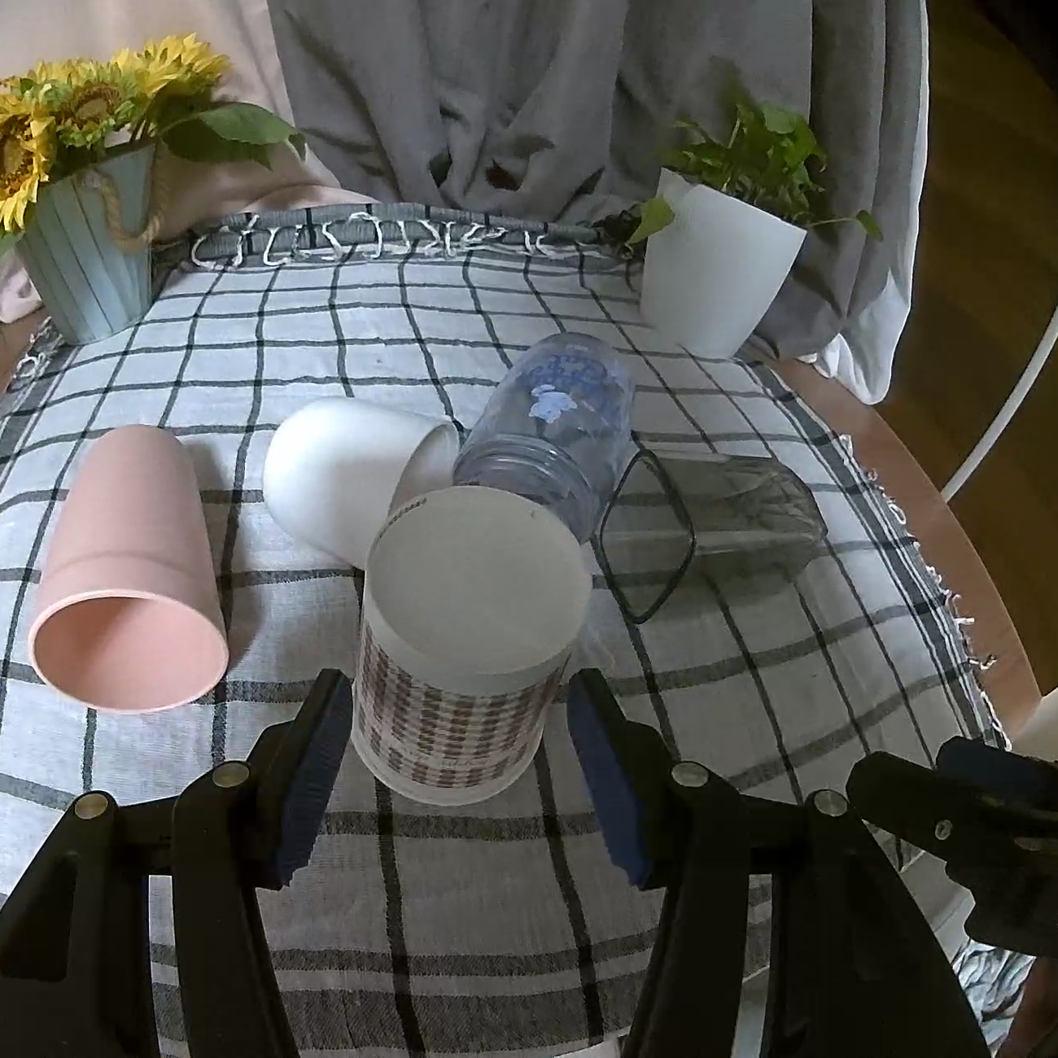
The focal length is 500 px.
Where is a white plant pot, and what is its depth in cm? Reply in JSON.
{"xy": [714, 261], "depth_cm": 31.8}
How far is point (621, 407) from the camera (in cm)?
21.3
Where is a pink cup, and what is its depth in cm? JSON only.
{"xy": [128, 570], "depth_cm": 12.4}
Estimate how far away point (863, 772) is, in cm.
9.2
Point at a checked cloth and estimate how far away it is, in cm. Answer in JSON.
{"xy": [750, 668], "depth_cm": 20.2}
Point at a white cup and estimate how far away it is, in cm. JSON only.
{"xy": [343, 477], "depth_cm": 17.0}
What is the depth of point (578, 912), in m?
0.136
